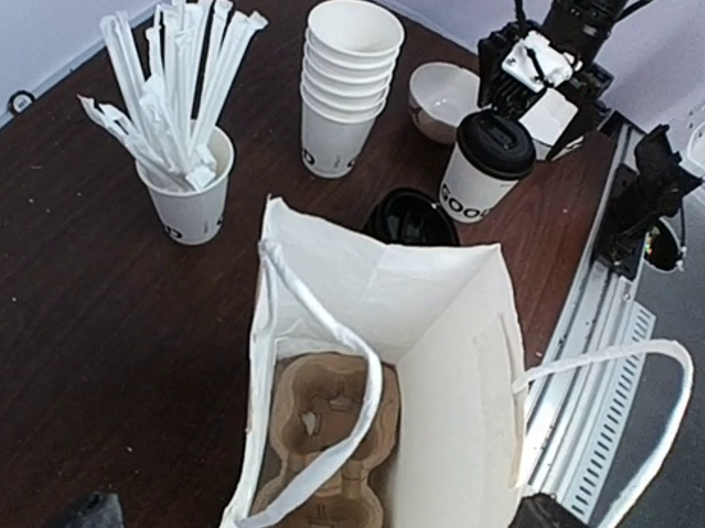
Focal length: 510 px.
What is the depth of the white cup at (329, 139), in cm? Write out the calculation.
True size ≈ 6.7 cm
Edges: (302, 137), (364, 142)
Size in the image = sqrt((364 - 302)^2 + (142 - 137)^2) = 62 px
Depth = focal length * true size / size in the image = 510 * 6.7 / 62 = 55.1 cm
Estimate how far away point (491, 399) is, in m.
0.244
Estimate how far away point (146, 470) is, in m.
0.413
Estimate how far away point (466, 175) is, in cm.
51.1
